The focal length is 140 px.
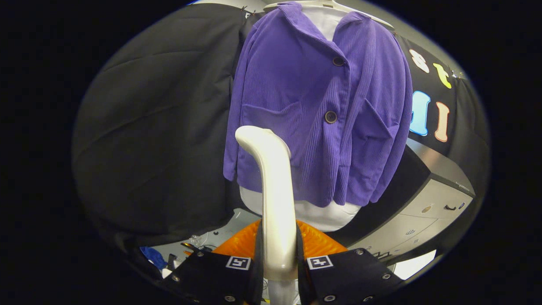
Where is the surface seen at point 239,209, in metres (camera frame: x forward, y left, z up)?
(1.225, 0.303, -0.609)

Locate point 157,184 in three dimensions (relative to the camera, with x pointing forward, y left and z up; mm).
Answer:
(595, 634, -187)

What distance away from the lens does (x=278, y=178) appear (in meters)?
0.127

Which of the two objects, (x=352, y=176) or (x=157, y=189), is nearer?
(x=352, y=176)

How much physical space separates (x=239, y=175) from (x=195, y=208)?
741 mm

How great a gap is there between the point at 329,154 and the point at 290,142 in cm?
8.3

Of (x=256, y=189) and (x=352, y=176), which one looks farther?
(x=256, y=189)

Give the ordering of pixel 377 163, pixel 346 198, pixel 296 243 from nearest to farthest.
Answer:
1. pixel 296 243
2. pixel 377 163
3. pixel 346 198

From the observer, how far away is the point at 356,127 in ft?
0.671

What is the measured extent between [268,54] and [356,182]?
1.136 feet

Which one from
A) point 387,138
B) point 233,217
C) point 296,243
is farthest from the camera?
point 233,217

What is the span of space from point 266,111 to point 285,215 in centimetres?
22.0

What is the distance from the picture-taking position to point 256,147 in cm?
14.8

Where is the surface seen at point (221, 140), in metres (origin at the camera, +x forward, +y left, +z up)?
(0.867, 0.315, 0.093)

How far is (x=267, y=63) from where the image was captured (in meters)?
0.233

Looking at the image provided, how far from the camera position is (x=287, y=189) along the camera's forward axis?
0.403ft

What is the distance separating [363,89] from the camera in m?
0.175

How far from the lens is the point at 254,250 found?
0.078 metres

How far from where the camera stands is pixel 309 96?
231mm

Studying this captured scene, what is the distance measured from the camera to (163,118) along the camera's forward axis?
0.546 m

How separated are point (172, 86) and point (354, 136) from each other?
2.599ft

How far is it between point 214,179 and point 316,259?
3.092 ft
